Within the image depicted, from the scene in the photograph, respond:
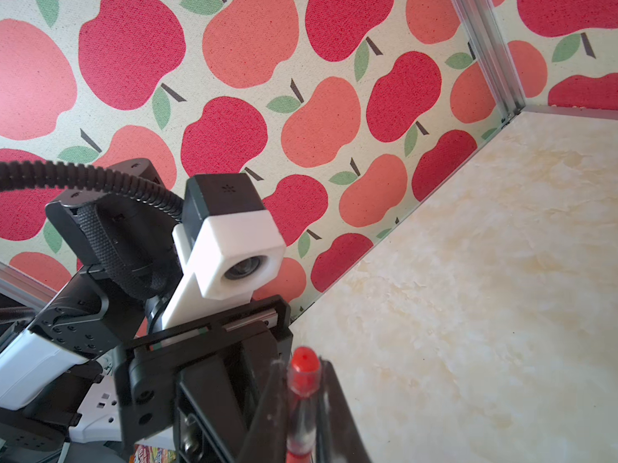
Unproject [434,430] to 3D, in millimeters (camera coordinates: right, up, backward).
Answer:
(164, -242, -384)

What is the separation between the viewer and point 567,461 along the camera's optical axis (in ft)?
0.975

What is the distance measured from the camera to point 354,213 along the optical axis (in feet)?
2.253

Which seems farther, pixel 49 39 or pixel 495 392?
pixel 49 39

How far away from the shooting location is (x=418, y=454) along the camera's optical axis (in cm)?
38.1

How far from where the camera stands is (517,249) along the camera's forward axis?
1.469ft

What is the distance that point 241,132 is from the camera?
0.547 m

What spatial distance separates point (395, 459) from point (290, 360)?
41.8cm

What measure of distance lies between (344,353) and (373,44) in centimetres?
56.7

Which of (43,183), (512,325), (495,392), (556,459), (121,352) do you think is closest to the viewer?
(43,183)

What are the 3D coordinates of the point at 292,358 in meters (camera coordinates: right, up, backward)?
(-0.005, -0.034, -0.082)

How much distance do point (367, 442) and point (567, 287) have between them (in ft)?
1.110

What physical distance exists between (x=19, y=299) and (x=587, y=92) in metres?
1.153

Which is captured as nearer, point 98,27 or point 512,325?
point 512,325

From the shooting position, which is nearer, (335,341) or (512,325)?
(512,325)

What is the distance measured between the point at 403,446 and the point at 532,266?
0.298 metres

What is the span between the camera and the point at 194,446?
0.149 metres

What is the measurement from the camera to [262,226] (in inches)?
4.68

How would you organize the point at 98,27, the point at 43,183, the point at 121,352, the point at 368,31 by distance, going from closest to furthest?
the point at 43,183 → the point at 121,352 → the point at 98,27 → the point at 368,31

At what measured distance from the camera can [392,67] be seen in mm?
571

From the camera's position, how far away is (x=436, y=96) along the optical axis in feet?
2.030

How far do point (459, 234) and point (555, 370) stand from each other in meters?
0.241

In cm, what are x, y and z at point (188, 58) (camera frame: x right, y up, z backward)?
(-21.3, 28.7, -47.4)
